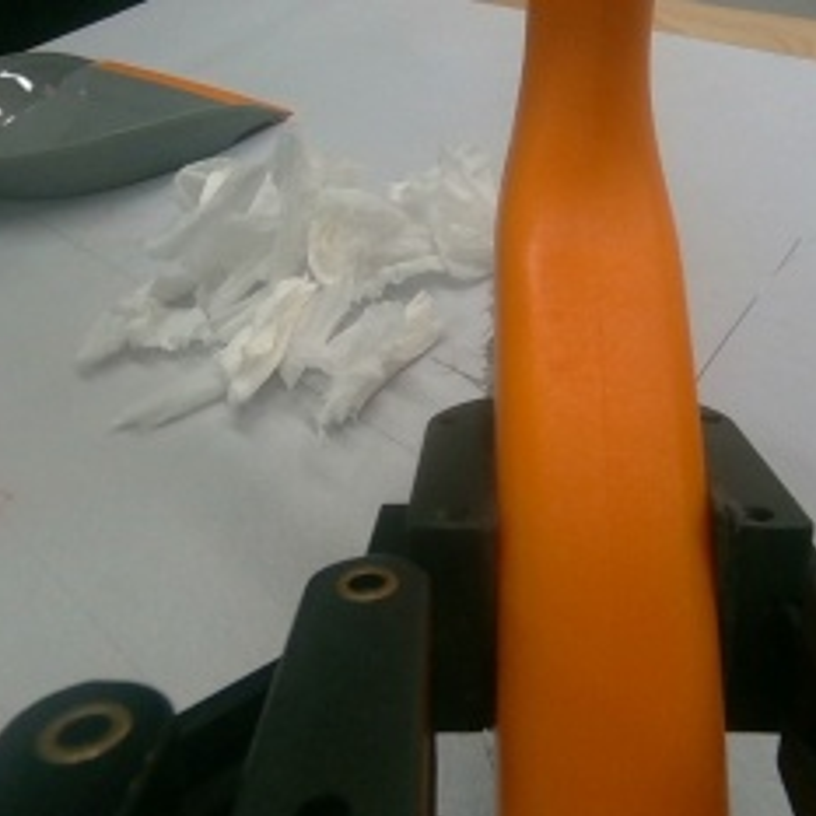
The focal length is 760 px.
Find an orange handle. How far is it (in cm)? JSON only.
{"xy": [607, 625], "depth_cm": 7.3}
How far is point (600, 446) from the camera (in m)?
0.080
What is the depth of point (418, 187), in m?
0.292
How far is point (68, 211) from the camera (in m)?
0.355
